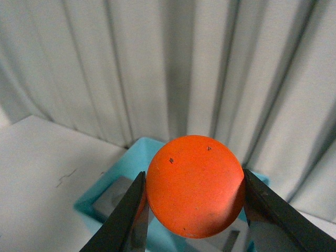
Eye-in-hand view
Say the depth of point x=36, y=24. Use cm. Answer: 48.4 cm
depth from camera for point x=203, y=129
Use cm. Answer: 45.6 cm
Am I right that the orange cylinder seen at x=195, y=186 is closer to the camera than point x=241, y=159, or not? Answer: yes
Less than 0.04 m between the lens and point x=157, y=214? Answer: no
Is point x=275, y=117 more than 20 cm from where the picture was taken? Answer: yes
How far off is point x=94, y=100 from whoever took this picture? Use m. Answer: 0.558 m
